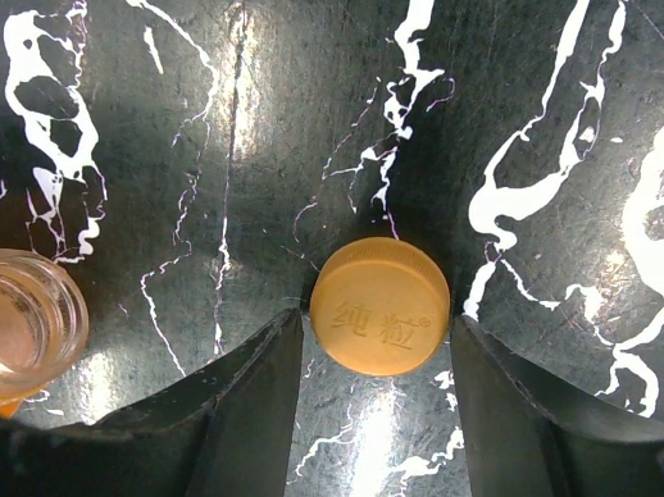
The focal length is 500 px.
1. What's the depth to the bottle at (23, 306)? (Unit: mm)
146
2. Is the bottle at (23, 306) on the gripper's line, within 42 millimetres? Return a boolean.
false
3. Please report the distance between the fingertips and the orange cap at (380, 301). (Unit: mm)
18
